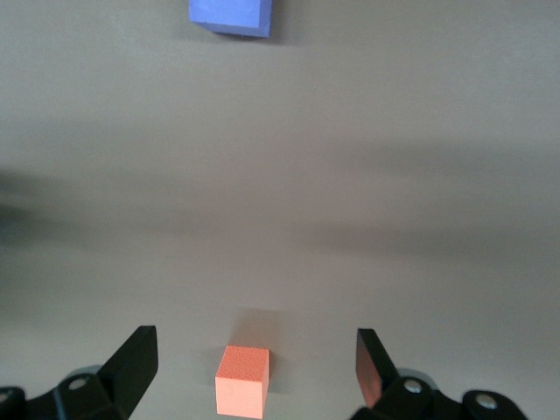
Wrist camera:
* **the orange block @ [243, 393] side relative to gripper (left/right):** Left.
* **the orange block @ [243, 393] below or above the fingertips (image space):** Below.
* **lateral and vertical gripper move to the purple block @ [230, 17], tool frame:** 3.0 centimeters left; 20.4 centimeters up.
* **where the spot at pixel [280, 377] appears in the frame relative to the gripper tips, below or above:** Below.
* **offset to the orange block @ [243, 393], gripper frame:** 3.6 centimeters left; 20.0 centimeters down; 24.2 centimeters forward.
